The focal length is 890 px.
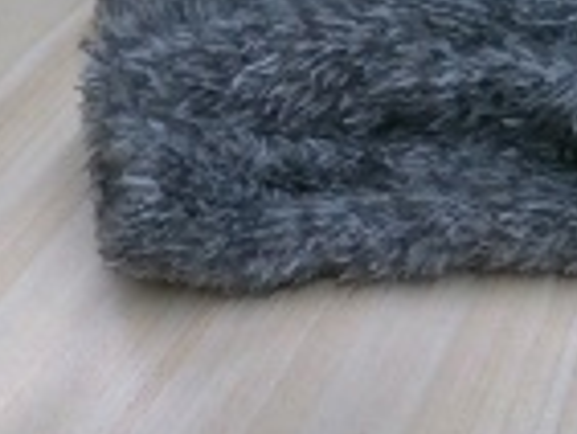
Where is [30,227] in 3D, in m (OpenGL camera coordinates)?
(-0.054, -0.002, -0.183)

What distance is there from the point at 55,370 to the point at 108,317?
15 millimetres

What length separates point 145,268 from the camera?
160 millimetres

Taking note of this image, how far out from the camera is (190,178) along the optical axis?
0.158 metres

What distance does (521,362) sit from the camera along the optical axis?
0.163 meters

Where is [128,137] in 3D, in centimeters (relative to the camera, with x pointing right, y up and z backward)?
(-2.8, 1.4, -15.8)

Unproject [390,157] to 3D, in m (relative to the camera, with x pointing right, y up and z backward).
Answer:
(0.020, 0.011, -0.176)

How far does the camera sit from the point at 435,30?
0.582 ft

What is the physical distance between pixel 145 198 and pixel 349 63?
4.9 cm

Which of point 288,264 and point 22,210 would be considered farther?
point 22,210

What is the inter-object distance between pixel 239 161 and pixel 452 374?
0.055m

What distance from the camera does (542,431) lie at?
154 mm

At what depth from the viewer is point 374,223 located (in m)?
0.168

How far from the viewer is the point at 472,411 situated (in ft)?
0.511

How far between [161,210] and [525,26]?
81mm

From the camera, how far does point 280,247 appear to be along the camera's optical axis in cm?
16.5

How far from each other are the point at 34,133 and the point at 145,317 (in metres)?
0.059

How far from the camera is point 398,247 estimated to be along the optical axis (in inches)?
6.58
